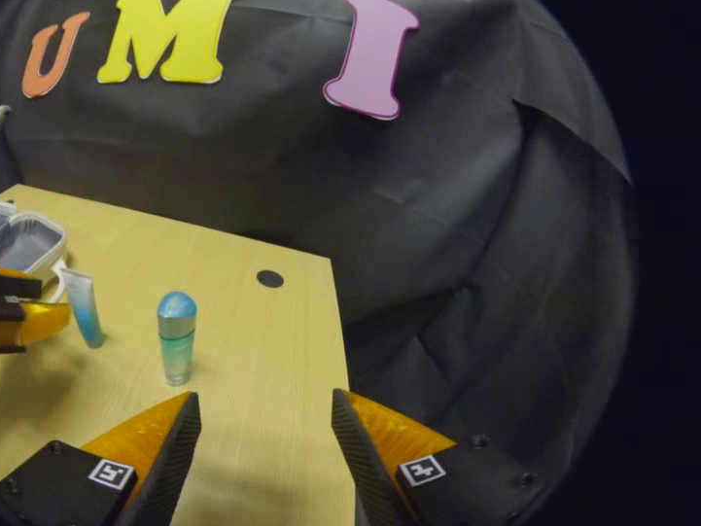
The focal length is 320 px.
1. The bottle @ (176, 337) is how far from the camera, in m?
0.282 m or so.
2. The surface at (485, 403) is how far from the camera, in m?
0.782 m or so.
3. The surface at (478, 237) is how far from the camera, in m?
0.851 m or so.
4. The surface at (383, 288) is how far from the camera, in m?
0.908 m or so.
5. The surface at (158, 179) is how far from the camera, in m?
0.629 m or so.
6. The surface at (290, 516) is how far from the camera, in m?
0.251 m or so.
